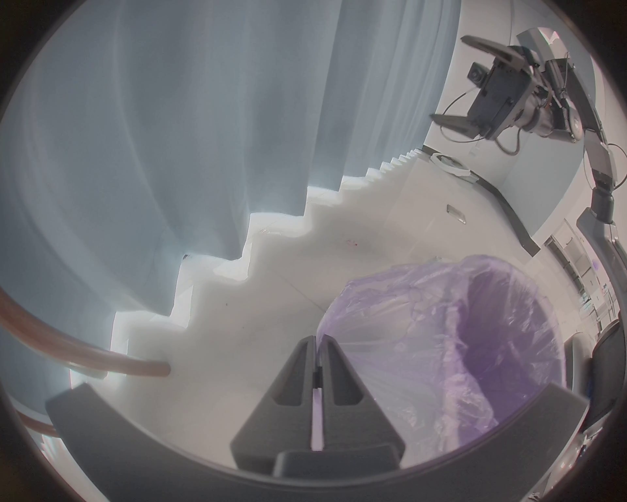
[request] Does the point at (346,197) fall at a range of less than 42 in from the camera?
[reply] yes
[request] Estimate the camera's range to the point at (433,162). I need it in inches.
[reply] 49.4 in
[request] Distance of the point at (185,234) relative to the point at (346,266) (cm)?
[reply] 39.4 cm
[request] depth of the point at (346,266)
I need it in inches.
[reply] 17.1 in
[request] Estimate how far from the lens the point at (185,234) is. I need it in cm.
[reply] 32.4 cm
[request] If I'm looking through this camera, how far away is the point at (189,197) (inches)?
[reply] 10.3 in
